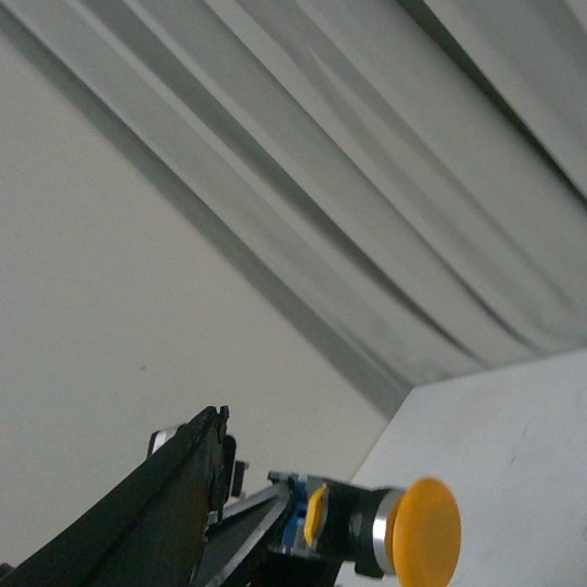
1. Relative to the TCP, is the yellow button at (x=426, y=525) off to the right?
yes
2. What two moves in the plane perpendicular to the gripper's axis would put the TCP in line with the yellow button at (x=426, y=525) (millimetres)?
right 13 mm / down 79 mm
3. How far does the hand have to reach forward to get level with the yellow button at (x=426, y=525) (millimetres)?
28 mm
